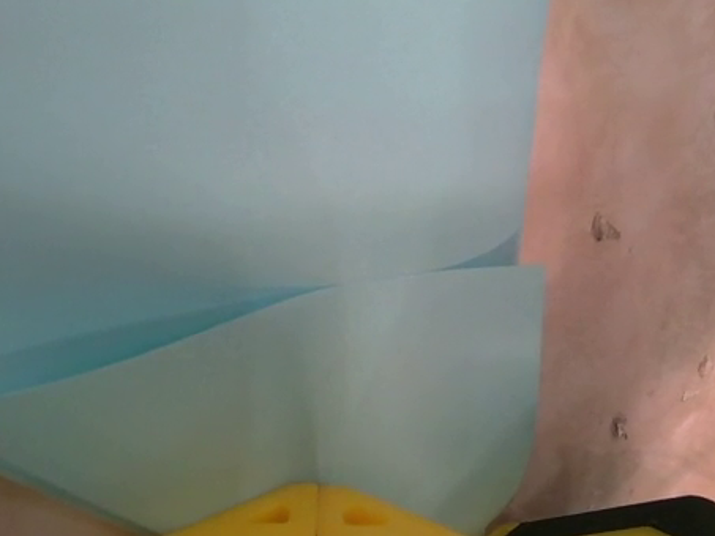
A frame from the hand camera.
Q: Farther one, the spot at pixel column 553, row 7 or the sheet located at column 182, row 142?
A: Looks like the spot at pixel column 553, row 7.
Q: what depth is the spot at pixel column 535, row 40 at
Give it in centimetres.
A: The depth is 10.5 cm.
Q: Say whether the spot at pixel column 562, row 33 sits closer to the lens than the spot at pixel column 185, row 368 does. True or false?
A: False.
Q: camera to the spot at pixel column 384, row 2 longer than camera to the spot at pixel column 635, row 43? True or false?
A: False.
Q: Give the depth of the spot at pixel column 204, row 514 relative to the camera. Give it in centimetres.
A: Roughly 7.5 cm.
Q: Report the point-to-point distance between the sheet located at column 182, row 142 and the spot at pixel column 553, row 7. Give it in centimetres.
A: They're about 7.1 cm apart.
